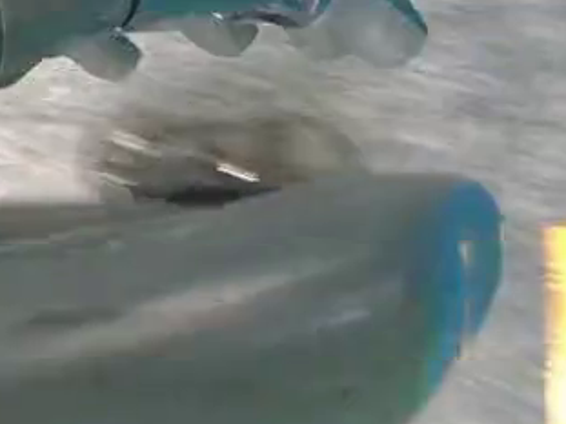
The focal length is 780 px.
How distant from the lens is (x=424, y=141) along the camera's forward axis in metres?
0.543

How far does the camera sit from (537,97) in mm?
524

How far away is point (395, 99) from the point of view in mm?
540

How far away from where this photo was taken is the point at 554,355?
557 millimetres

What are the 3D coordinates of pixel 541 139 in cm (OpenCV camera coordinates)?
(17.3, -4.9, 52.9)

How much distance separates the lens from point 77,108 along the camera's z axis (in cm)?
58.6

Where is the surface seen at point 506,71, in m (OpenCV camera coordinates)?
(0.149, -0.094, 0.524)

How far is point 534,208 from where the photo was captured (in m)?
0.539

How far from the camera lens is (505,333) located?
56.0cm

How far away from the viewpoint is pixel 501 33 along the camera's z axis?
520 millimetres

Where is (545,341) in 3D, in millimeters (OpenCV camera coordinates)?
(184, 90, 557)

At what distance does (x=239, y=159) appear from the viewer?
562 millimetres
